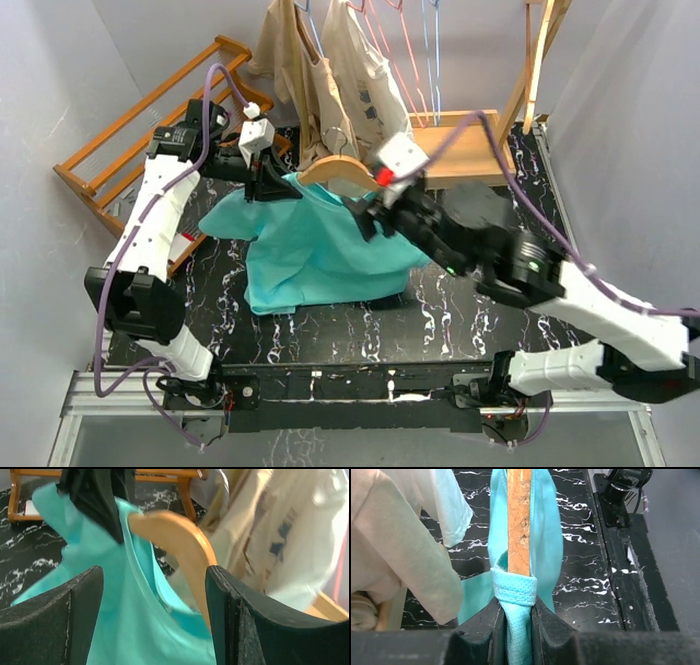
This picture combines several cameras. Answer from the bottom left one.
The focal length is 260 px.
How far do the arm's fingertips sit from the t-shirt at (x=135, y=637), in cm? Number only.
24.7
